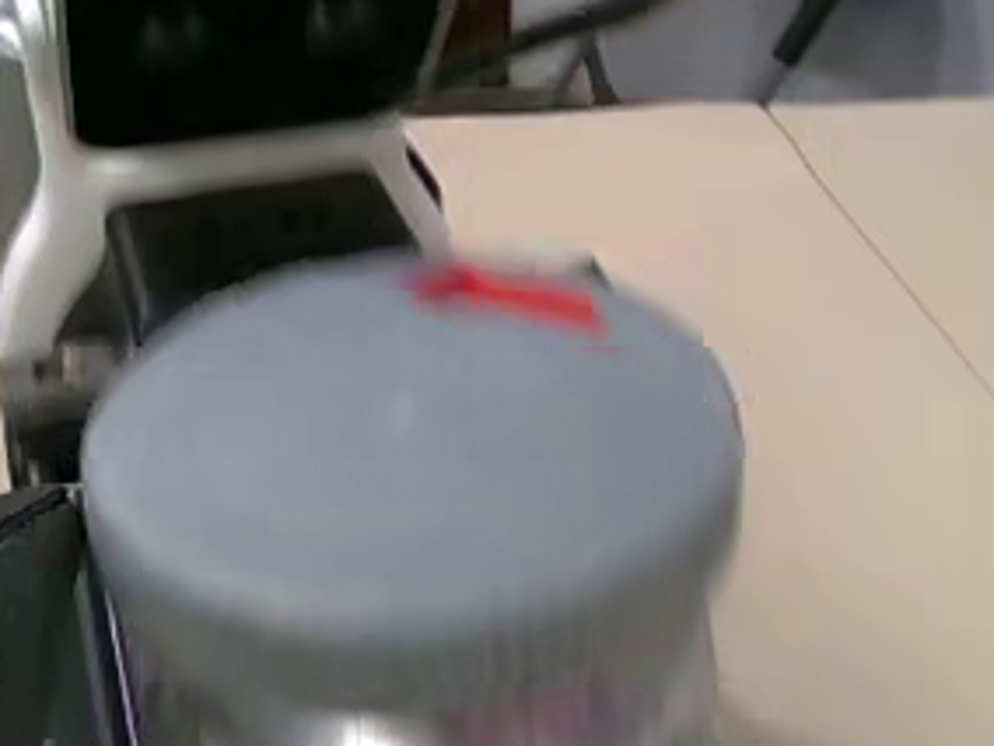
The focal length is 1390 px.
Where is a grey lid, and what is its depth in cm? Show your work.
Location: (383, 488)
Edge pixels: (81, 465), (735, 500)
Size in the image = sqrt((735 - 81)^2 + (500 - 465)^2) = 655 px
Physical size: about 4.5 cm
Distance from the camera = focal length * physical size / size in the image = 1390 * 4.5 / 655 = 9.5 cm
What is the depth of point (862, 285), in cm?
56.4
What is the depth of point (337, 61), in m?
0.16
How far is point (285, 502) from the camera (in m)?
0.09
